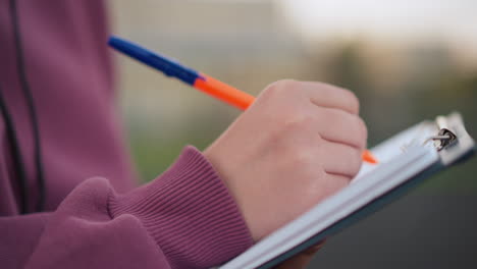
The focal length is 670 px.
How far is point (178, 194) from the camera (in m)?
0.274
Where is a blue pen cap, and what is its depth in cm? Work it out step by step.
Position in the image: (155, 60)
Opposite edges: (109, 39), (196, 78)
Apparent size = √((196 - 109)² + (78 - 39)²) = 95 px
Actual size ≈ 4.8 cm
Depth = focal length · actual size / apparent size = 670 · 4.8 / 95 = 33.9 cm
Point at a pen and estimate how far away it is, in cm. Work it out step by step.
Position in the image: (194, 77)
Opposite edges: (108, 41), (375, 161)
Apparent size = √((375 - 108)² + (161 - 41)²) = 293 px
Actual size ≈ 14.6 cm
Depth = focal length · actual size / apparent size = 670 · 14.6 / 293 = 33.4 cm
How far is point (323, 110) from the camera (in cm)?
27.8
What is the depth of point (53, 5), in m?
0.405
